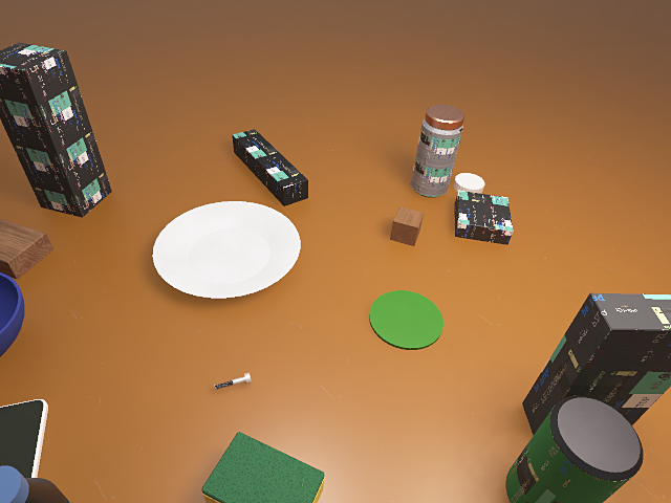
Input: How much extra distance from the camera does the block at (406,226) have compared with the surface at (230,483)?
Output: 267 millimeters
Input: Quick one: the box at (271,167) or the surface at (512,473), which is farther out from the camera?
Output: the box at (271,167)
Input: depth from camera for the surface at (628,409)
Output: 441 millimeters
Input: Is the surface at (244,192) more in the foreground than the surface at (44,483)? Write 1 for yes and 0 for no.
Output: 0
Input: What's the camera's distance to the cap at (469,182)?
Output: 786 millimeters
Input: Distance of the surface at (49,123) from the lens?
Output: 594 millimeters
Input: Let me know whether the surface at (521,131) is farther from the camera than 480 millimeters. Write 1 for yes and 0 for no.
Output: 1
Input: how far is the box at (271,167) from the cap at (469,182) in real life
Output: 327 millimeters
